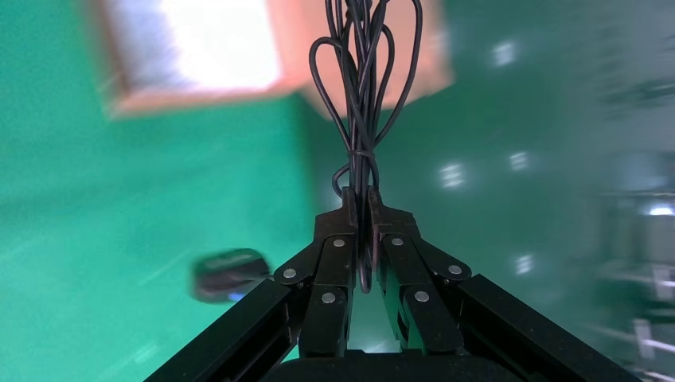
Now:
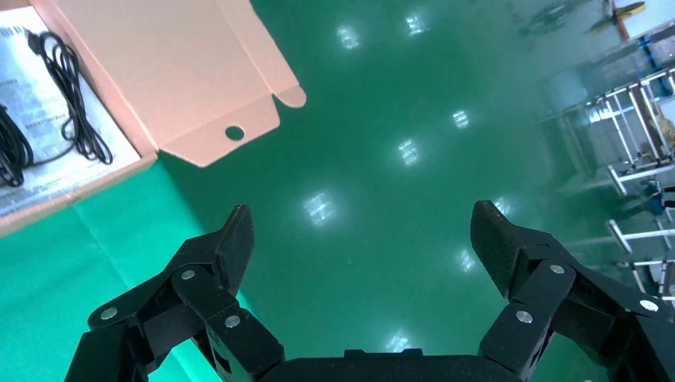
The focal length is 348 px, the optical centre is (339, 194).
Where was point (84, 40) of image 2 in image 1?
out of view
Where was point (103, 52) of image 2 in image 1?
out of view
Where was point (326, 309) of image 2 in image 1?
hidden
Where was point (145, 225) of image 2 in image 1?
[259, 153]
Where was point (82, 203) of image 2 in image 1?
[212, 110]
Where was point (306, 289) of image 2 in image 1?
hidden
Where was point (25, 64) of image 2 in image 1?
out of view
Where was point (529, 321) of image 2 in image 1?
on the gripper
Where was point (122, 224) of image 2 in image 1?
[241, 143]
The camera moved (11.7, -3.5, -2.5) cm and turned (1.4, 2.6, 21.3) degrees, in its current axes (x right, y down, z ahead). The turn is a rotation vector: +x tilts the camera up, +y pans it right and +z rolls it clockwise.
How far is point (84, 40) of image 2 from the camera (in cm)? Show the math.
In image 1: out of view, so can't triangulate
Depth ≈ 37.8 cm
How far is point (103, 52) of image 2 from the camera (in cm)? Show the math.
In image 1: out of view, so can't triangulate
Depth ≈ 38.6 cm
